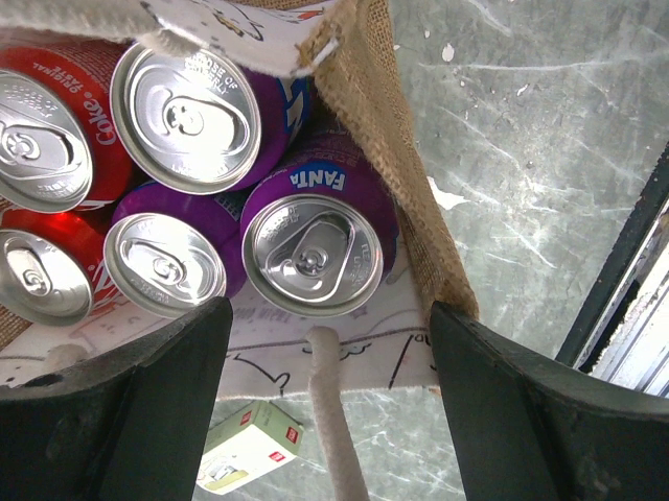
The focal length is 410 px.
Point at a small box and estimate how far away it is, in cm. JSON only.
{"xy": [258, 438], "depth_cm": 36.2}
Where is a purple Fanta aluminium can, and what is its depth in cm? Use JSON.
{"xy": [319, 221], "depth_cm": 14.2}
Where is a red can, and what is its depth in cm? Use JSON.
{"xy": [66, 161], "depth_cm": 14.9}
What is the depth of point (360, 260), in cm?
14.9
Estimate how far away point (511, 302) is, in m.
0.299
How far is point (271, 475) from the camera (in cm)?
44.9
